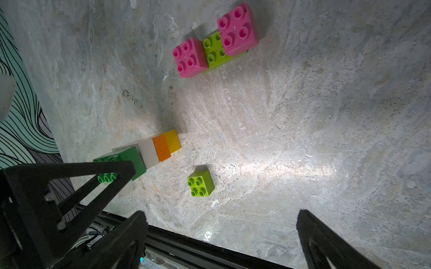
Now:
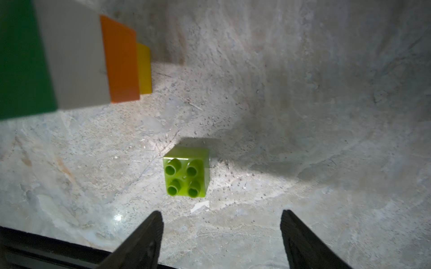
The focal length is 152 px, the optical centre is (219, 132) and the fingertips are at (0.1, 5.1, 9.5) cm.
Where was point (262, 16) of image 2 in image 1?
[210, 104]
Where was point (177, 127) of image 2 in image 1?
[193, 161]
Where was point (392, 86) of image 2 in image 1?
[284, 118]
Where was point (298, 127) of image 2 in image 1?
[245, 150]
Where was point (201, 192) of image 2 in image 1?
[205, 193]
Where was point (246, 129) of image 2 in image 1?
[221, 157]
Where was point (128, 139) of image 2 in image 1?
[176, 171]
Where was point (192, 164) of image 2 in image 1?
[197, 179]
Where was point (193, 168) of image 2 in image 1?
[198, 181]
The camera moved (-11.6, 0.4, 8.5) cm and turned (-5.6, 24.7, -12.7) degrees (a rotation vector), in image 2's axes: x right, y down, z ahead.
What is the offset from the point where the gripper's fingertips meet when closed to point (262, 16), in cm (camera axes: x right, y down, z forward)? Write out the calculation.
Match in image 1: (210, 104)
Lens distortion: small
With the camera's turn undone = (210, 104) rotated by (5.6, -24.7, 12.7) degrees = (147, 74)
Shift in x = 147 - 262 = -115 px
Pixels from centre = 147 - 219 = -72 px
Depth = (focal length * move right - pixels from centre * move ahead) / shift = (152 * (-11.6) - (-72) * 8.5) / (-115) = (-1763.2 - (-612)) / (-115) = -1151.2 / (-115) = 10.0 cm
Right of the camera ~ 2.9 cm
Down from the camera ~ -7.2 cm
From the fingertips = (right, down, depth) - fingertips = (2.9, -7.2, 10.0) - (0.1, 5.1, 9.5) = (2.8, -12.3, 0.5) cm
Between the fingers? no
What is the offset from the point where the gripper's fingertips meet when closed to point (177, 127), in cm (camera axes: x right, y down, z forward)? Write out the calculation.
Match in image 1: (193, 161)
Lens distortion: small
With the camera's turn undone = (193, 161) rotated by (5.6, -24.7, 12.7) degrees = (111, 134)
Shift in x = 111 - 177 = -66 px
Pixels from centre = 111 - 219 = -108 px
Depth = (focal length * move right - pixels from centre * move ahead) / shift = (152 * (-11.6) - (-108) * 8.5) / (-66) = (-1763.2 - (-918)) / (-66) = -845.2 / (-66) = 12.8 cm
Right of the camera = (x - centre x) * depth / focal length = (177 - 219) * 12.8 / 152 = -3.5 cm
Down from the camera = (y - centre y) * depth / focal length = (127 - 132) * 12.8 / 152 = -0.4 cm
From the fingertips = (right, down, depth) - fingertips = (-3.5, -0.4, 12.8) - (0.1, 5.1, 9.5) = (-3.6, -5.5, 3.3) cm
Between the fingers? no
